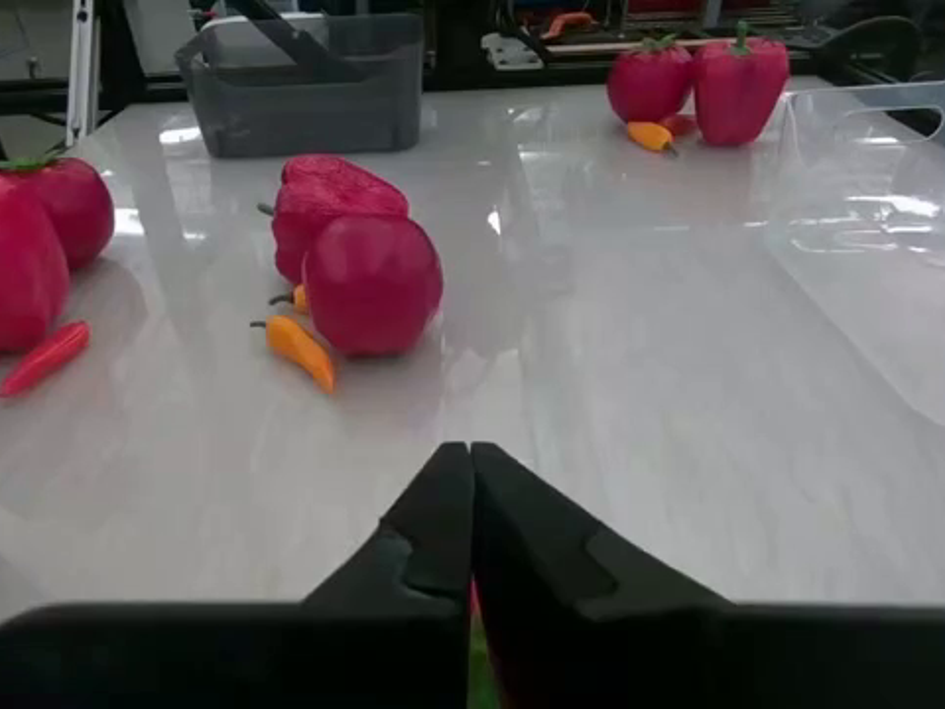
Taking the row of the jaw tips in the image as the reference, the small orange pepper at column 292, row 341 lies above it.
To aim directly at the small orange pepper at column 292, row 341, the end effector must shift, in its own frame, down.
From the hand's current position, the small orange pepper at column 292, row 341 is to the left.
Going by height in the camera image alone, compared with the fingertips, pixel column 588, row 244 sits higher.
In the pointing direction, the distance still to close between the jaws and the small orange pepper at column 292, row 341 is 7.5 inches.
